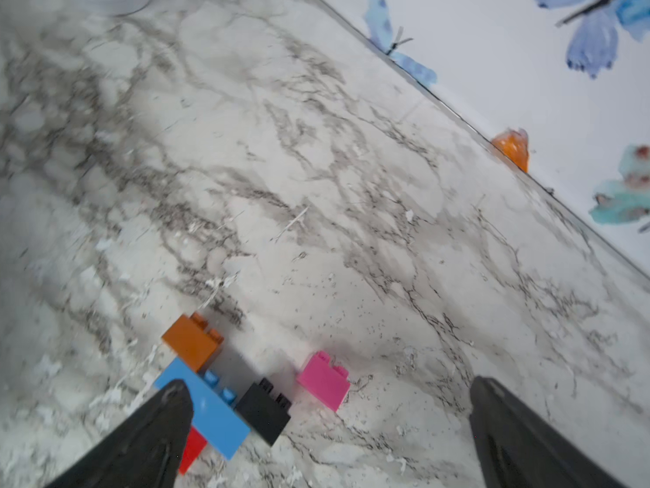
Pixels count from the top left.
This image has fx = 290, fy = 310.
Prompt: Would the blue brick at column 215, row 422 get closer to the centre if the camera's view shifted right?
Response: no

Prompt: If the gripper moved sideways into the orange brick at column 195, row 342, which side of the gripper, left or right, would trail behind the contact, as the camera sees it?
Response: right

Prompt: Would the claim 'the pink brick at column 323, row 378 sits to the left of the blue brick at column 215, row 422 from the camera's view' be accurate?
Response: no

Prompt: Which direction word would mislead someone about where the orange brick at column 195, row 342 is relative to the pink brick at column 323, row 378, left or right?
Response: right

